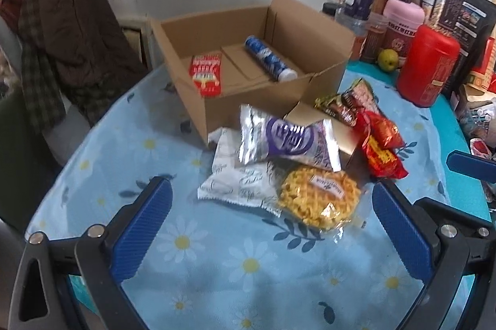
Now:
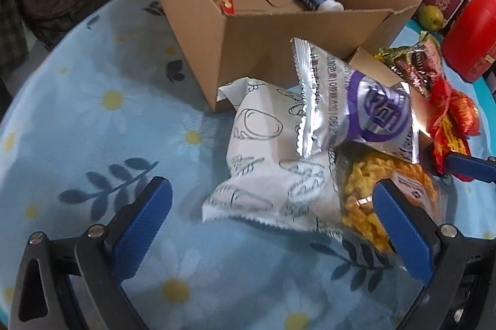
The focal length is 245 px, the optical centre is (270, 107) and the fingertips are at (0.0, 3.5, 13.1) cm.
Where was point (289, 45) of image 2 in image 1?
[242, 109]
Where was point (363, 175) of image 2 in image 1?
[293, 177]
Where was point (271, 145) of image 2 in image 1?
[231, 159]
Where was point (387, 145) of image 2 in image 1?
[303, 158]
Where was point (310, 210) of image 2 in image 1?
[255, 194]
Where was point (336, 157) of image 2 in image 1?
[273, 167]
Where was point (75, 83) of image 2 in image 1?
[125, 134]
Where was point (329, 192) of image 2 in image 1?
[266, 184]
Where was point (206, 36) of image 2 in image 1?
[199, 108]
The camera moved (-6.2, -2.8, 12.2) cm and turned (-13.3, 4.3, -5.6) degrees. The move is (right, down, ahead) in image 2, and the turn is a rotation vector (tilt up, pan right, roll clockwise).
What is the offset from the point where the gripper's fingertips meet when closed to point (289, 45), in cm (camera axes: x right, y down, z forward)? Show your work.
Same point in image 1: (242, 109)
Lens distortion: small
Without the rotation = (242, 109) rotated by (13.3, -4.3, 5.6) degrees = (225, 47)
Shift in x = 225 − 289 = -64 px
Pixels from centre = 225 − 270 = -45 px
Depth = (focal length × move right − pixels from centre × move ahead) ÷ shift = (245 × (-6.2) − (-45) × 12.2) ÷ (-64) = (-1519 − (-549)) ÷ (-64) = -970 ÷ (-64) = 15.2 cm
Right of the camera ≈ 1.2 cm
Down from the camera ≈ -4.0 cm
From the fingertips = (right, down, depth) − fingertips = (1.2, -4.0, 15.2) − (0.0, 3.5, 13.1) = (1.2, -7.5, 2.1) cm
Is that point where the fingertips would close? no
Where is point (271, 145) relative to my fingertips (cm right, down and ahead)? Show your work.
Same point in image 1: (231, 159)
Lens distortion: small
Without the rotation = (231, 159) rotated by (13.3, -4.3, 5.6) degrees = (211, 97)
Shift in x = 211 − 271 = -60 px
Pixels from centre = 211 − 270 = -59 px
Depth = (focal length × move right − pixels from centre × move ahead) ÷ shift = (245 × (-6.2) − (-59) × 12.2) ÷ (-60) = (-1519 − (-719.8)) ÷ (-60) = -799.2 ÷ (-60) = 13.3 cm
Right of the camera = (x − centre x) × depth ÷ focal length = (271 − 270) × 13.3 ÷ 245 = 0.1 cm
Down from the camera = (y − centre y) × depth ÷ focal length = (145 − 107) × 13.3 ÷ 245 = 2.1 cm
From the fingertips = (right, down, depth) − fingertips = (0.1, 2.1, 13.3) − (0.0, 3.5, 13.1) = (0.1, -1.4, 0.2) cm
Is that point where the fingertips would close? maybe
